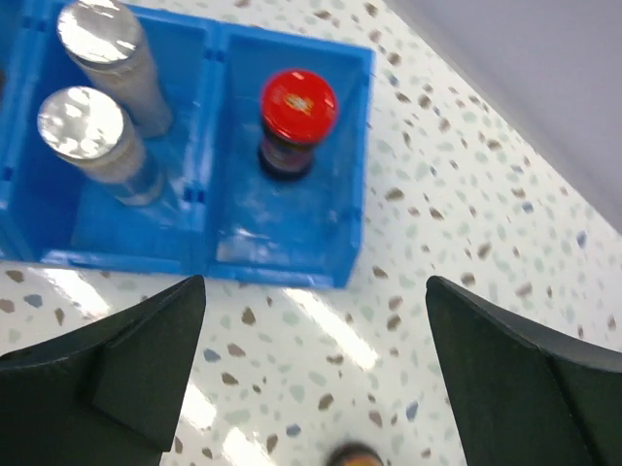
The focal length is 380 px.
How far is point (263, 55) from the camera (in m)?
0.383
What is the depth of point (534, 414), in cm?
7.2
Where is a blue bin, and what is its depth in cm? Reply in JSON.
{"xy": [225, 222], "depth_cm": 43.6}
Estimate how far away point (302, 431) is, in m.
0.416
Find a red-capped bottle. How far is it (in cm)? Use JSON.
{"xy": [298, 101], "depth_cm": 32.6}
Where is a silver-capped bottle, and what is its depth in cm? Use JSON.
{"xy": [89, 131], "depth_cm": 27.9}
